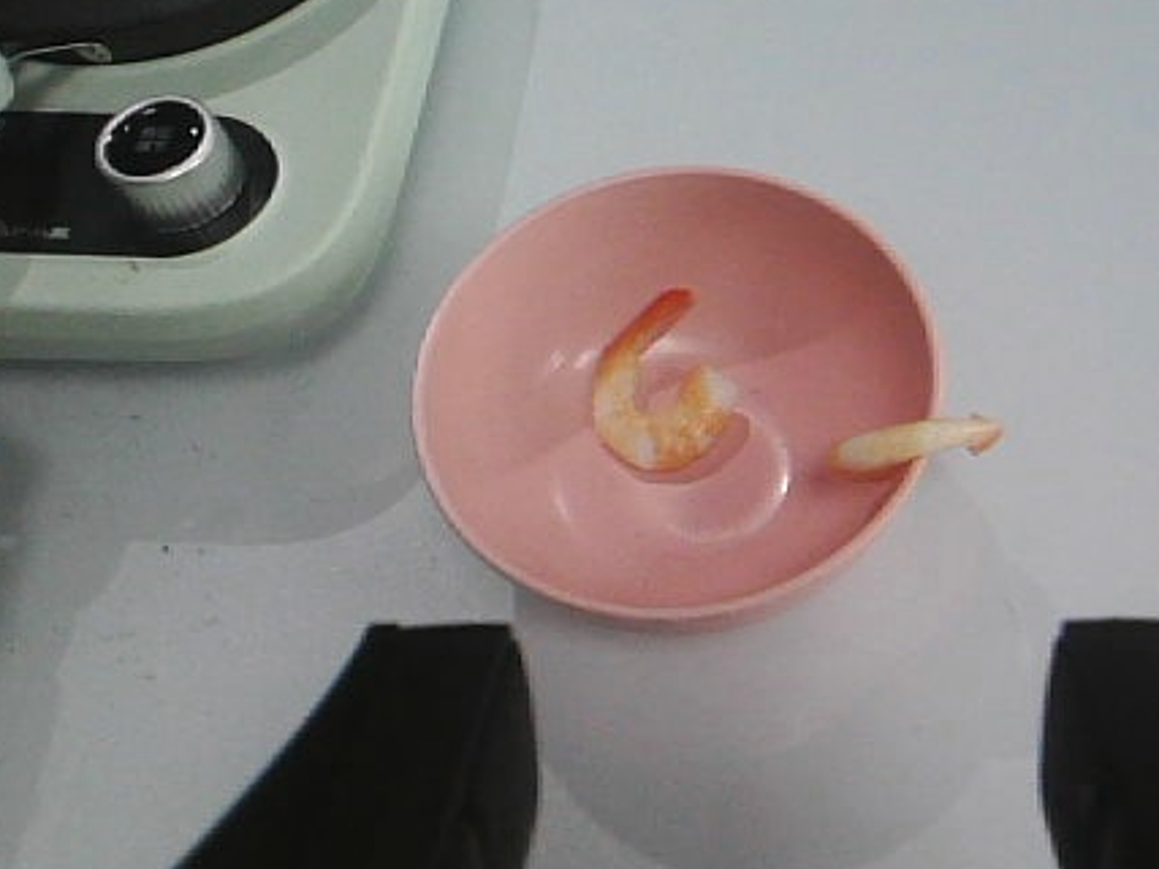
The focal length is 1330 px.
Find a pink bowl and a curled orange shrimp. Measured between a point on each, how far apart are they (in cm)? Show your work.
Pink bowl: pixel (810, 313), depth ≈ 39.0 cm
Curled orange shrimp: pixel (671, 435), depth ≈ 38.7 cm
Difference in the image plane ≈ 5.4 cm
Depth difference = 39.0 - 38.7 = 0.3 cm
Total distance = √(difference in the image plane² + depth difference²) = √(5.4² + 0.3²) = 5.4 cm
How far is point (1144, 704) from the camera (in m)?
0.10
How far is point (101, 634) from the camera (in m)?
0.37
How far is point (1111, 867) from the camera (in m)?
0.10
